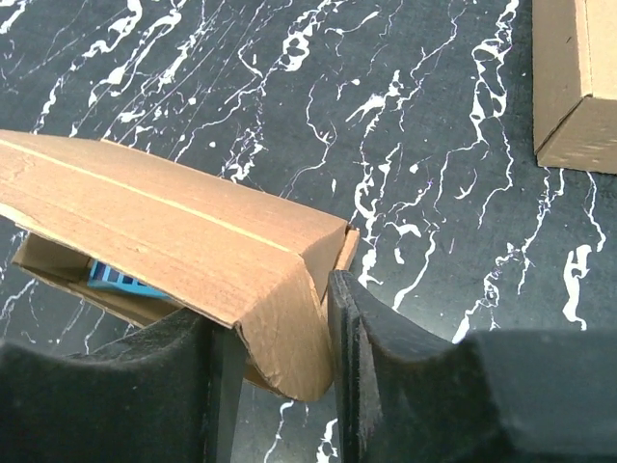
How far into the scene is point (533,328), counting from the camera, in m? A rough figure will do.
0.23
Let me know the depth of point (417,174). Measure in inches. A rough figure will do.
11
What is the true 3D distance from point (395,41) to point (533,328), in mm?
246
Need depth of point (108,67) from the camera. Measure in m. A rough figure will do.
0.34
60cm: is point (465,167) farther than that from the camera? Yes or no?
No
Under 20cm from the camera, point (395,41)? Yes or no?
No
